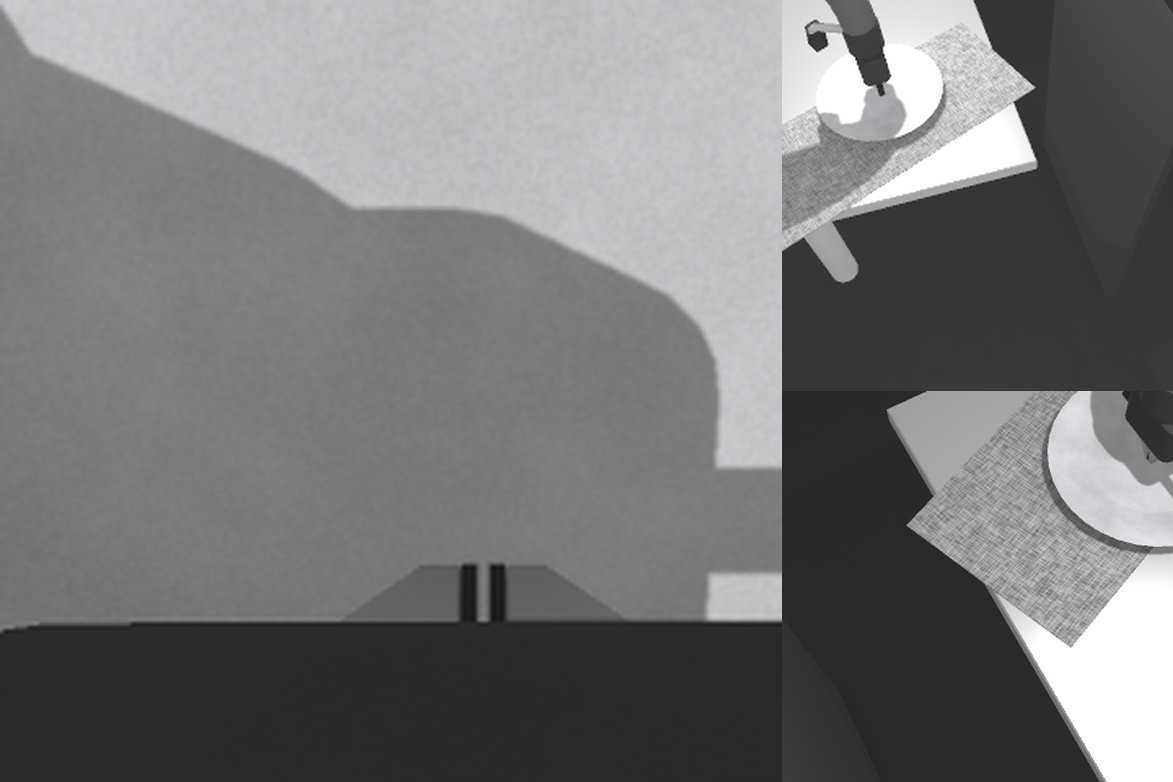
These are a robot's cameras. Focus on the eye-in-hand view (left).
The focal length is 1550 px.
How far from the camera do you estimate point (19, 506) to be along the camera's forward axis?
17.7cm

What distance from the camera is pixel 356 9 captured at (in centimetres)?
15.8

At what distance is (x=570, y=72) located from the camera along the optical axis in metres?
0.158

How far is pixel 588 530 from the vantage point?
0.570ft

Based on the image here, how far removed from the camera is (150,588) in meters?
0.180

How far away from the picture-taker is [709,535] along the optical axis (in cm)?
17.3

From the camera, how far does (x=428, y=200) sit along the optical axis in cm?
16.3

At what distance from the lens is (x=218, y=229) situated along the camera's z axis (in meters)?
0.166

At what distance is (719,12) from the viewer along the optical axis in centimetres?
15.5
